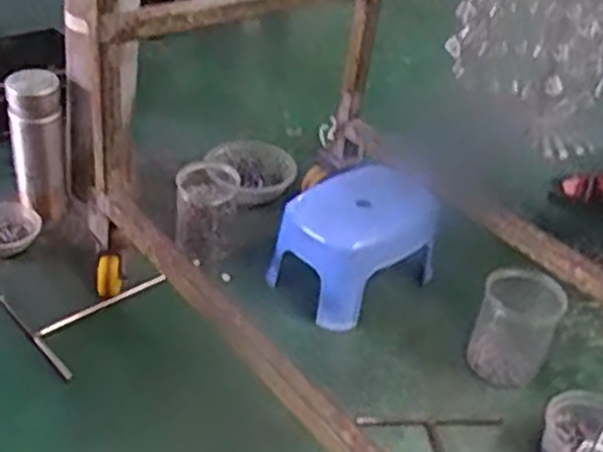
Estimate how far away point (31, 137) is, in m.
1.186
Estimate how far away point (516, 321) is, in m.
1.000
